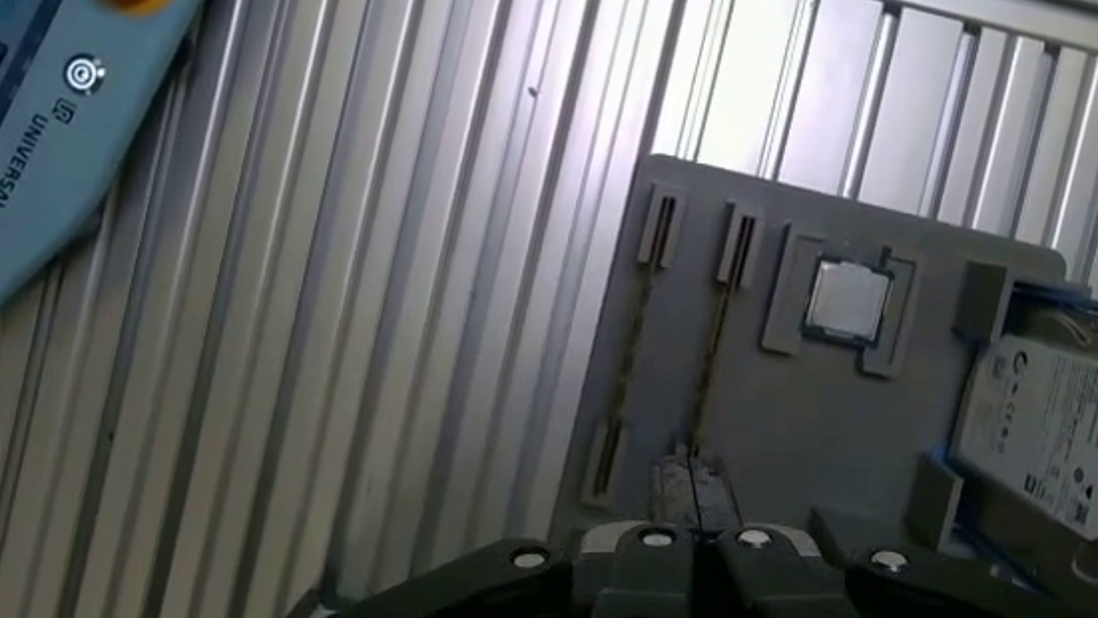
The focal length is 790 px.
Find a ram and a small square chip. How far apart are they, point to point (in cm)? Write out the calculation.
Ram: pixel (710, 349), depth ≈ 36.2 cm
Small square chip: pixel (853, 302), depth ≈ 35.5 cm
Offset in the image plane ≈ 6.8 cm
Depth offset = 36.2 - 35.5 = 0.7 cm
Straight-line distance = sqrt(offset in the image plane^2 + depth offset^2) = sqrt(6.8^2 + 0.7^2) = 6.8 cm
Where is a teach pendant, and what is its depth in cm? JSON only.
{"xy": [82, 48], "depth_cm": 32.8}
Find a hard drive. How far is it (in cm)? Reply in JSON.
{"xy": [1069, 437], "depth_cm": 28.1}
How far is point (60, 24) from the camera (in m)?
0.33
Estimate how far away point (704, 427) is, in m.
0.37
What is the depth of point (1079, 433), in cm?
27.7
